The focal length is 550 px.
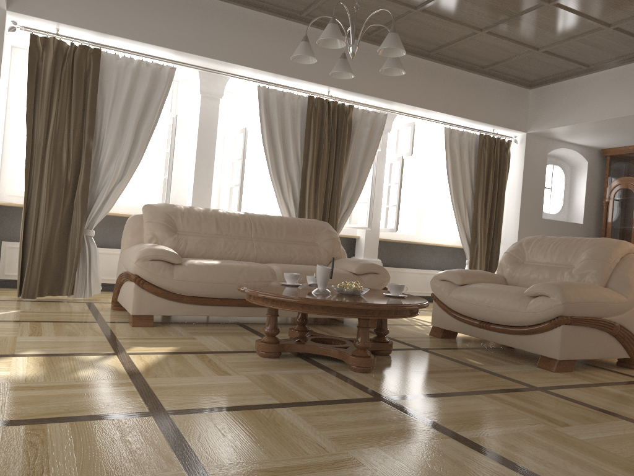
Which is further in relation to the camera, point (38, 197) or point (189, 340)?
point (38, 197)

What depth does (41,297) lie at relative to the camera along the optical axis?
15.6 feet

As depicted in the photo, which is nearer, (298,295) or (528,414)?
(528,414)

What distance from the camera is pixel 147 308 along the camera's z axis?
378 centimetres

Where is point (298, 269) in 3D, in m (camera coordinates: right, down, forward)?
(-0.14, 0.25, 4.33)

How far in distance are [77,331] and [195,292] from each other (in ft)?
2.66

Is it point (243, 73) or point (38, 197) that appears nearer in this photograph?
point (38, 197)

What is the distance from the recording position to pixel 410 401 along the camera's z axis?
8.17 ft

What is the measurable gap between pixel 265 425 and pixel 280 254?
2798mm

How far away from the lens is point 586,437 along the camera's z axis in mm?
2188

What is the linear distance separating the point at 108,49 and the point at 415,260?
4511 millimetres

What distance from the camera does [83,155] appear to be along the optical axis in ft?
15.8

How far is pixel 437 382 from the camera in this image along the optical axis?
114 inches

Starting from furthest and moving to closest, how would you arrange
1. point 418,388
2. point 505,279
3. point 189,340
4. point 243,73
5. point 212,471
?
point 243,73 > point 505,279 > point 189,340 > point 418,388 > point 212,471

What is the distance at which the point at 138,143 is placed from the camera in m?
5.03

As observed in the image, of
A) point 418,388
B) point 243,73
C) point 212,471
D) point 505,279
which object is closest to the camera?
point 212,471

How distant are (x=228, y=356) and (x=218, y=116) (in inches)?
144

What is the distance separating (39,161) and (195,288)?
1.91 meters

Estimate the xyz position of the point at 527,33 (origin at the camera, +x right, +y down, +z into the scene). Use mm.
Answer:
(2068, -2007, 5386)

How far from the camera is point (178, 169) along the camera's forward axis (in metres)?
5.90

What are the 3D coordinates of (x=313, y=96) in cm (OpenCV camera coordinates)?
(-4, -147, 574)

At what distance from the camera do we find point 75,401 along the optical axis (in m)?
2.09

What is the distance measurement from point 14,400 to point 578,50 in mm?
5899
